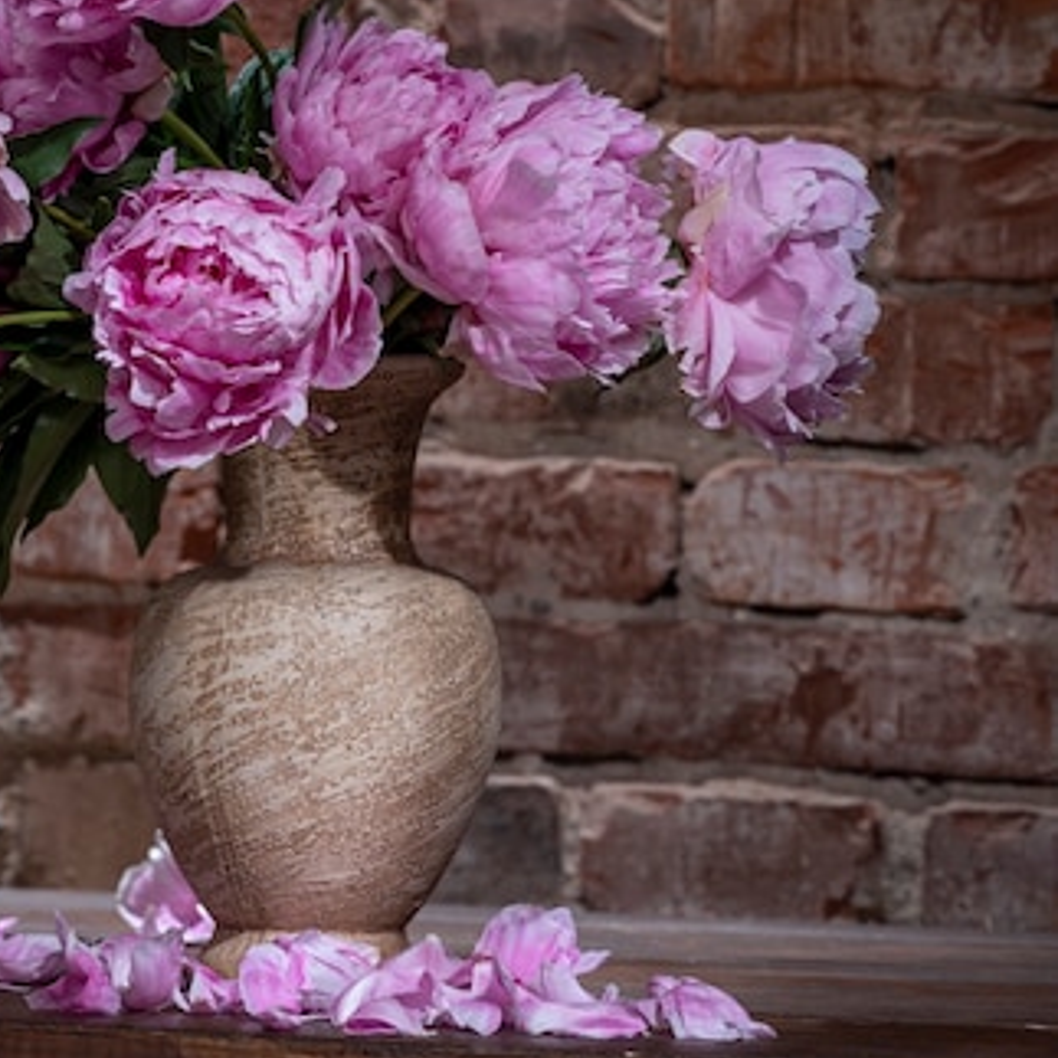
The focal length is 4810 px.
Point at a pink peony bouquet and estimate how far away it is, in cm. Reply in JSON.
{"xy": [158, 198], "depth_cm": 186.3}
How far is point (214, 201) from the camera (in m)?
1.84
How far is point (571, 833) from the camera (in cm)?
278.4
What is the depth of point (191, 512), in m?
2.83
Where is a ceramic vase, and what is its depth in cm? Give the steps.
Position in the image: (322, 686)
Edge pixels: (289, 928), (388, 358)
Size in pixels = sqrt((388 - 289)**2 + (928 - 358)**2) = 579 px
True size ~ 23.1 cm
Distance = focal length * true size / size in pixels = 4810 * 23.1 / 579 = 191.9 cm
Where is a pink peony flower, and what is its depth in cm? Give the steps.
Position in the image: (771, 283)
Edge pixels: (771, 145), (774, 447)
Size in pixels = sqrt((774 - 771)**2 + (447 - 145)**2) = 302 px
True size ~ 11.9 cm
Distance = focal length * true size / size in pixels = 4810 * 11.9 / 302 = 189.5 cm
